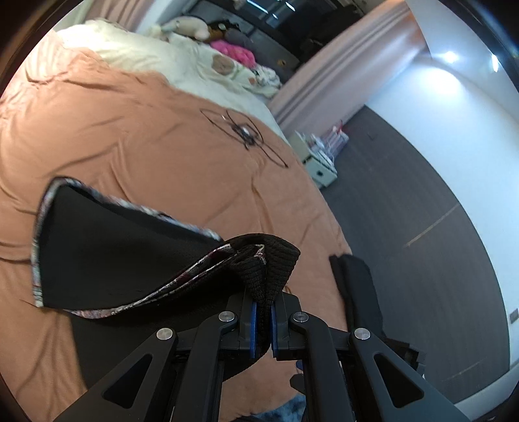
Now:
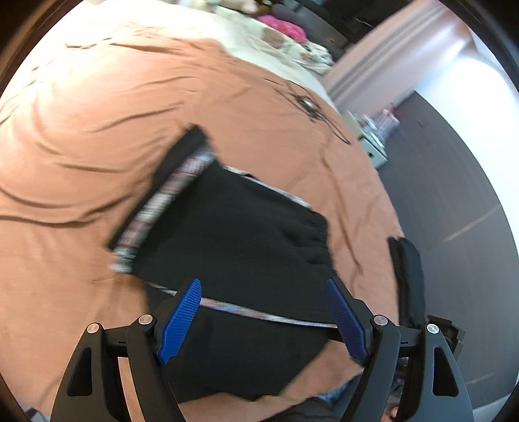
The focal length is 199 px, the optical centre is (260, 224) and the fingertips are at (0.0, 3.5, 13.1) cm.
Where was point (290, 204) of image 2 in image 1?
[198, 237]
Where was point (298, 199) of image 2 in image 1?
[210, 232]
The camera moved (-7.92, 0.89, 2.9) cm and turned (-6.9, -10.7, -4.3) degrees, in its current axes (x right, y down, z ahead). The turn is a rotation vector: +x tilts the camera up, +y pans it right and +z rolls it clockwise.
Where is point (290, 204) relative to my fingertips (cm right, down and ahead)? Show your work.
In image 1: (198, 237)
Lens distortion: small
Without the rotation = (198, 237) rotated by (6.9, 10.7, 4.3) degrees = (237, 210)
Disparity in x = 237 - 290 = -53 px
Pixels from centre = 237 - 260 = -23 px
Depth = (focal length * move right - pixels from centre * move ahead) / disparity = (199 * (-7.92) - (-23) * 2.9) / (-53) = (-1576.08 - (-66.7)) / (-53) = -1509.38 / (-53) = 28.5 cm
Right of the camera = (x - centre x) * depth / focal length = (290 - 260) * 28.5 / 199 = 4.3 cm
Down from the camera = (y - centre y) * depth / focal length = (204 - 224) * 28.5 / 199 = -2.9 cm
From the fingertips = (right, down, depth) - fingertips = (4.3, -2.9, 28.5) - (0.0, 3.5, 13.1) = (4.3, -6.4, 15.4) cm
Between the fingers? no
